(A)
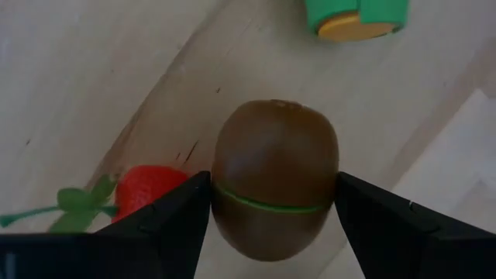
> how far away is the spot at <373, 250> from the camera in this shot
7.8 centimetres
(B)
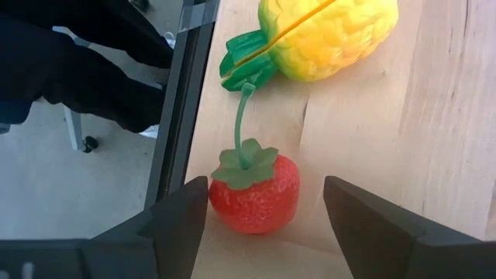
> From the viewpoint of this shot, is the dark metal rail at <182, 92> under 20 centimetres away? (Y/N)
Y
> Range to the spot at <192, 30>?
14.1 centimetres
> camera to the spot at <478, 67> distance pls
12.0 centimetres
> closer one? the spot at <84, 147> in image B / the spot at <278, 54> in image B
The spot at <278, 54> in image B
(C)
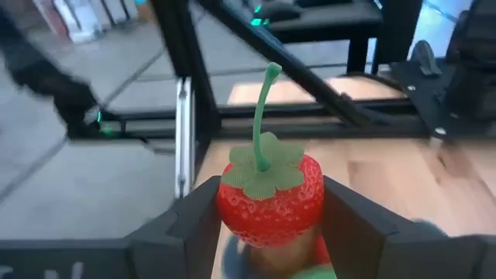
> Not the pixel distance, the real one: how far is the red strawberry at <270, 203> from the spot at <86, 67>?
390.3 centimetres
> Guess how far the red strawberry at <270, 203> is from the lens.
8.2 centimetres
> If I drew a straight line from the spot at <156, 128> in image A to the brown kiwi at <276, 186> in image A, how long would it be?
6.4 centimetres
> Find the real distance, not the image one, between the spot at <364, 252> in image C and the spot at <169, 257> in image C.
5.1 centimetres
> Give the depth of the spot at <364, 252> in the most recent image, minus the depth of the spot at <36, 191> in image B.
-99.4 centimetres
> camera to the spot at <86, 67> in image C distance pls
324.2 centimetres
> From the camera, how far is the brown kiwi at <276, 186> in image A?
8.8 centimetres
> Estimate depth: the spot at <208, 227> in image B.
12.8 centimetres
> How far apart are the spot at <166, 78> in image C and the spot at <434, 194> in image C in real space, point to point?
268.1 centimetres
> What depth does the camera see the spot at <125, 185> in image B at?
99.8 centimetres
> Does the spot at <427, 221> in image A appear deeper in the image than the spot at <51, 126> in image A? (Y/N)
N
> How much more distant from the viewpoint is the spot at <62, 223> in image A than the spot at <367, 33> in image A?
2.9 centimetres
